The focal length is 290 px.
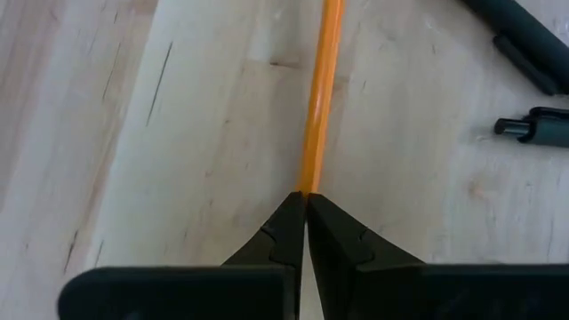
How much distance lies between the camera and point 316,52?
0.114 meters

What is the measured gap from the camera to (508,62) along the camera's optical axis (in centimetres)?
10.8

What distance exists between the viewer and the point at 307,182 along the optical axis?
4.14 inches

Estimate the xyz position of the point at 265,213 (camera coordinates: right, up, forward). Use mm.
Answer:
(-7, -20, 109)

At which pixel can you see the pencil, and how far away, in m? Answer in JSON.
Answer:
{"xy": [319, 98], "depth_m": 0.106}

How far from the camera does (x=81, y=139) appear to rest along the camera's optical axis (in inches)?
4.64

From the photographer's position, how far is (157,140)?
0.379ft

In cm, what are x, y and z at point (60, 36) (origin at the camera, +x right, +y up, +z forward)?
(-9.7, 5.4, 12.4)

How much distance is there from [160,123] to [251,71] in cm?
4.2

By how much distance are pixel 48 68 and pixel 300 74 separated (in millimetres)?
108

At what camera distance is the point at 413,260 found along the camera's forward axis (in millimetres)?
60

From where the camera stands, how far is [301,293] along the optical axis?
0.105 m

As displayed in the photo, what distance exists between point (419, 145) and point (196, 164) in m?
0.085

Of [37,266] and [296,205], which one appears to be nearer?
[296,205]

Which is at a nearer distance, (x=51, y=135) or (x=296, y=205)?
(x=296, y=205)

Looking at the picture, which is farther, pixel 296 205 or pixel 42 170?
pixel 42 170

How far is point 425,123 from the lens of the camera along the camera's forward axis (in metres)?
0.108

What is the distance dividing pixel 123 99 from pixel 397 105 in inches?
4.34
